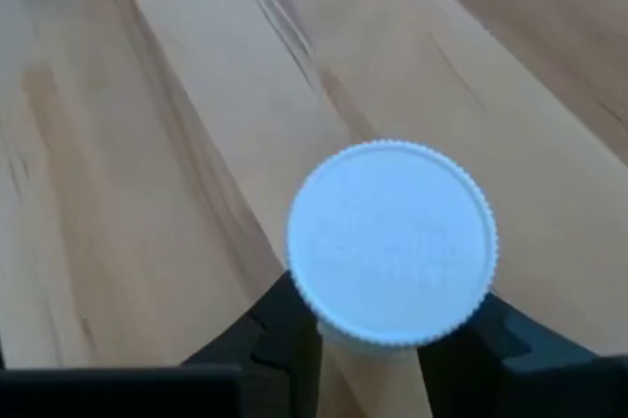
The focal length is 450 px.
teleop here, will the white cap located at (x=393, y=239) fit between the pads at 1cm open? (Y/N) N
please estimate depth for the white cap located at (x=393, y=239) 5.9cm
